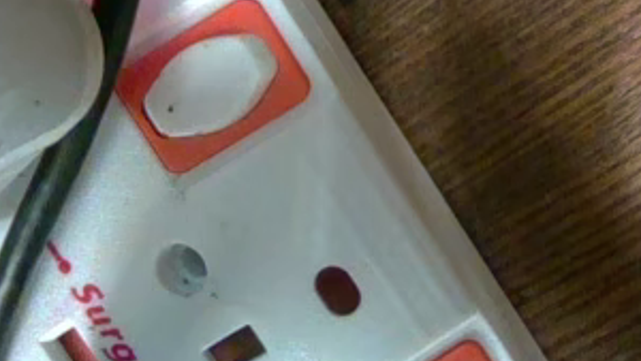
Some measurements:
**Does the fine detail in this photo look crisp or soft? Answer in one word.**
Soft

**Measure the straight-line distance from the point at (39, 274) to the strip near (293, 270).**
Approx. 1.4 inches

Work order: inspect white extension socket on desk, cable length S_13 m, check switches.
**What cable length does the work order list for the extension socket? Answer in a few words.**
S_13 m

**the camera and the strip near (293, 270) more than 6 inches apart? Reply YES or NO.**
NO

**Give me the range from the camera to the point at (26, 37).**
Approx. 2.8 inches

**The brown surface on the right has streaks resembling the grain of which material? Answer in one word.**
Wood

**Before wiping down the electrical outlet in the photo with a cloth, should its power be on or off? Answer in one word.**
Off

